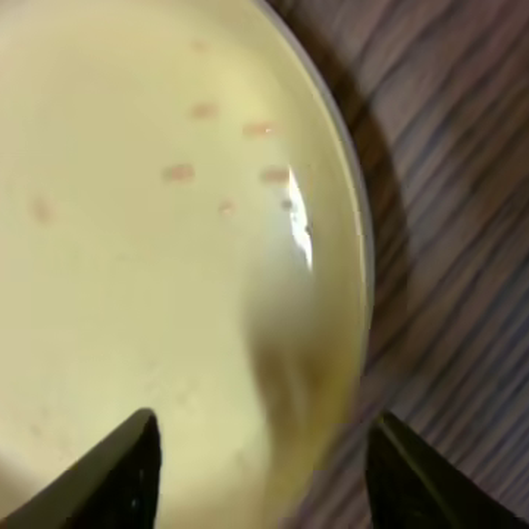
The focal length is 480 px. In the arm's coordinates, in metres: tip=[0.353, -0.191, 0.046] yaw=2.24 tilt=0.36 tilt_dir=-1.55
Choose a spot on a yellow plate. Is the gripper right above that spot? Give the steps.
Yellow plate: pixel (60, 265)
Where the gripper would land: (305, 356)
Gap right in the image ≈ -0.082 m
Gap up in the image ≈ 0.020 m
Image right, in the arm's axes = (cos(yaw), sin(yaw)) = (cos(2.24), sin(2.24)) = (-0.620, 0.784)
Image up, in the arm's axes = (-sin(yaw), cos(yaw)) = (-0.784, -0.620)
Move = gap right × image right + gap up × image up = -0.082 × (-0.620, 0.784) + 0.020 × (-0.784, -0.620) = (0.035, -0.077) m
Target = tip + move = (0.353, -0.191) + (0.035, -0.077) = (0.388, -0.268) m
Length of the move = √(0.035² + (-0.077)²) = 0.085 m
Lined up (within 0.02 m)? 0.085 ≥ 0.02, so no
